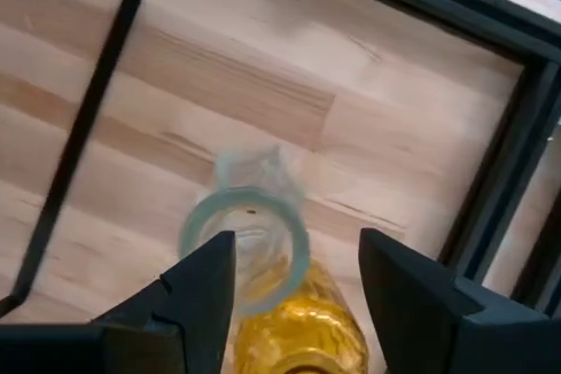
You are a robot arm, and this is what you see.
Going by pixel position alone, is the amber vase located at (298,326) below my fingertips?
Yes
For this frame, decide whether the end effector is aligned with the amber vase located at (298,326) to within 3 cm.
No
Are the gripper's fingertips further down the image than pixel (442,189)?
Yes
